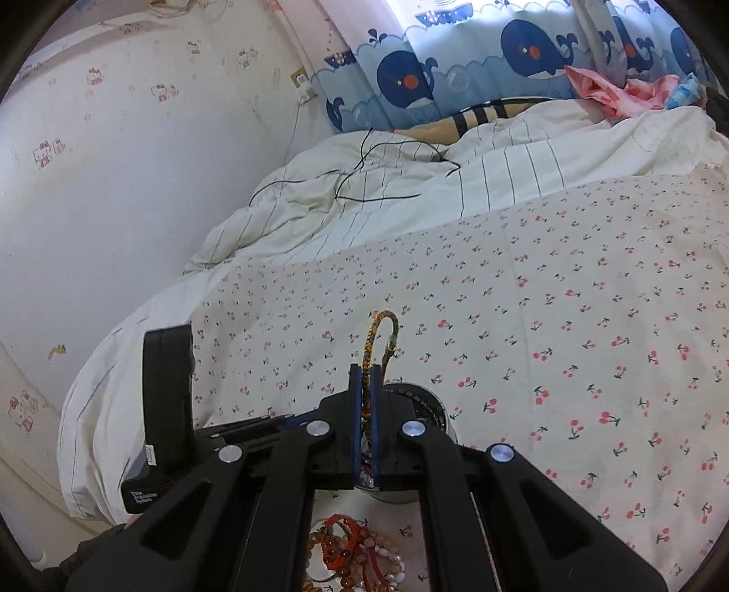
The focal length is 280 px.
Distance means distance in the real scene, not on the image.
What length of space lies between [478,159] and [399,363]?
498 mm

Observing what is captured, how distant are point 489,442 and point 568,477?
75 millimetres

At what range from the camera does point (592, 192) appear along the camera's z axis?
1.023 feet

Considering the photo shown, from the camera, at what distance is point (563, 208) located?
1.072ft

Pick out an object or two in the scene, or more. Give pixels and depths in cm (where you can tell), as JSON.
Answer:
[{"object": "tin", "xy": [423, 405], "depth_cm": 21.9}, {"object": "cord bracelet", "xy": [380, 332]}]

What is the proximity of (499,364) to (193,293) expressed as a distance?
0.607 m

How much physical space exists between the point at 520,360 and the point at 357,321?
225 mm

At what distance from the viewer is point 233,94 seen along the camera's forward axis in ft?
2.795

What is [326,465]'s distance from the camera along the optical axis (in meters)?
0.067

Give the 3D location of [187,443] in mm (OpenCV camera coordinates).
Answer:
(-96, 74, 115)

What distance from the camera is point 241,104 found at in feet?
2.933

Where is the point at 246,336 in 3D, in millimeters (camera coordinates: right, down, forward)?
(-231, 60, 507)

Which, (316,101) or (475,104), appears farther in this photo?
(316,101)

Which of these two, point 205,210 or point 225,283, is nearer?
point 225,283

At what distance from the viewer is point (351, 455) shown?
2.78 inches

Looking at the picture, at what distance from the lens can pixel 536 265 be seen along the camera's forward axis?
0.992 ft

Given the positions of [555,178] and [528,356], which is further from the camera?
[555,178]

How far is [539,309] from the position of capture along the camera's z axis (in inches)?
10.12
